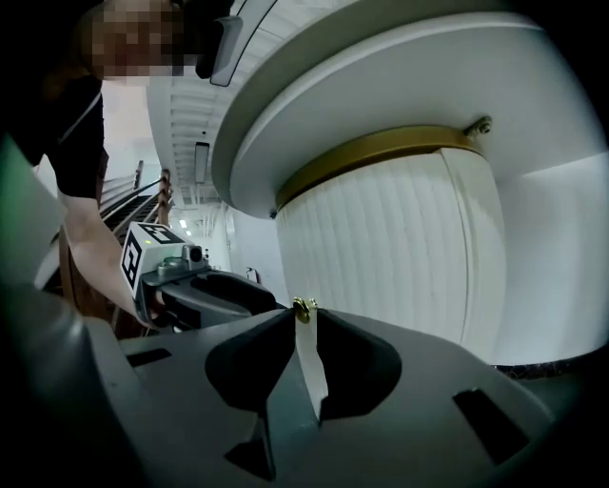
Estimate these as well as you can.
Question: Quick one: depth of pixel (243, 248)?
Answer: approximately 2.24 metres

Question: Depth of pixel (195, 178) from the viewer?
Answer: approximately 2.21 metres

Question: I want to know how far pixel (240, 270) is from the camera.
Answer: approximately 2.62 metres

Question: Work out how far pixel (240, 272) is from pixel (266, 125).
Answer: approximately 2.94 metres

